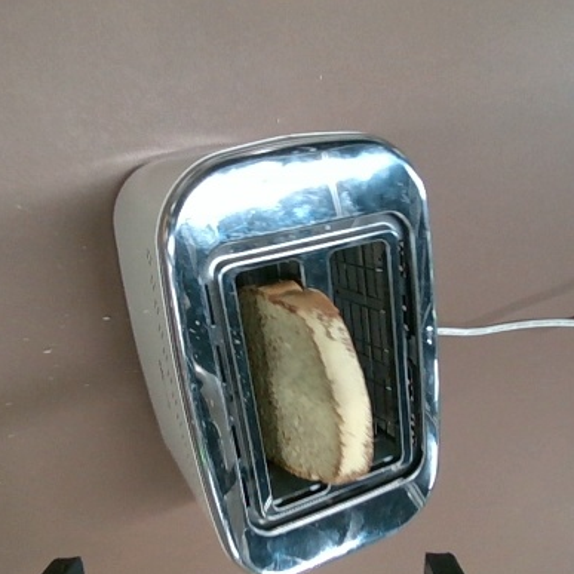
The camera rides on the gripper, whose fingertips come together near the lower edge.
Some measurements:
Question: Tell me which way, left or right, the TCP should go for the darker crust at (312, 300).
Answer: right

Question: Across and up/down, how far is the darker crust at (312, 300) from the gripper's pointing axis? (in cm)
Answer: 2.1 cm to the right, 7.3 cm up

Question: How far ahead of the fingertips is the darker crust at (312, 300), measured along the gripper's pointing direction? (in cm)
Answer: ~12.2 cm

